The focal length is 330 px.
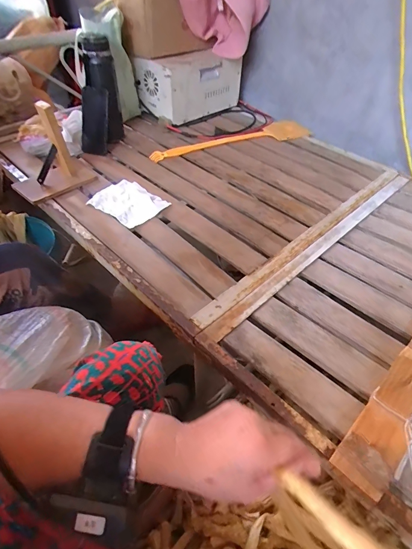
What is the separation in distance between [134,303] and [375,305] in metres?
0.566

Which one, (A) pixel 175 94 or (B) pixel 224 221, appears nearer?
(B) pixel 224 221

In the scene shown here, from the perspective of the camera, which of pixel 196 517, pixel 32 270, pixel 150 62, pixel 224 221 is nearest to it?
pixel 196 517

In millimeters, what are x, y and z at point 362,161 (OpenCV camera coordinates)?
(430, -311, 917)

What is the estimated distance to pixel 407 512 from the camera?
37.1cm

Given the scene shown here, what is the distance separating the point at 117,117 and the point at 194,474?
2.939 ft

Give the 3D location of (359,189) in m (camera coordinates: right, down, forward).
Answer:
(0.393, -0.216, 0.856)

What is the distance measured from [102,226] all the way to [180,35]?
700 millimetres

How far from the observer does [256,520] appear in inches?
17.64

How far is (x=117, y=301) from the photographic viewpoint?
0.860 meters

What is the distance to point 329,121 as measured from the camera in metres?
1.067

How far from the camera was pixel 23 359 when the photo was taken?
19.96 inches

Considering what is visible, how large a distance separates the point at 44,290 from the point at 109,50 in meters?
0.633

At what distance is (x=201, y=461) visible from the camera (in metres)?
0.274

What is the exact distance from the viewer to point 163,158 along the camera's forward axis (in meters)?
0.905

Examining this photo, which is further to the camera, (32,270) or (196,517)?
(32,270)

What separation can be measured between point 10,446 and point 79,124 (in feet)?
2.785

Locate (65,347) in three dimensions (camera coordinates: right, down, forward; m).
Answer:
(-0.233, 0.121, 0.555)

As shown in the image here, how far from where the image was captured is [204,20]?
3.335 feet

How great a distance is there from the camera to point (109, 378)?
15.57 inches

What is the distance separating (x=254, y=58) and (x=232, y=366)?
1025 millimetres

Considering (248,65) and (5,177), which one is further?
(248,65)

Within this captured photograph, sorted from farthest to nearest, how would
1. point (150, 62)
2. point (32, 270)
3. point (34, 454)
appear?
point (150, 62)
point (32, 270)
point (34, 454)
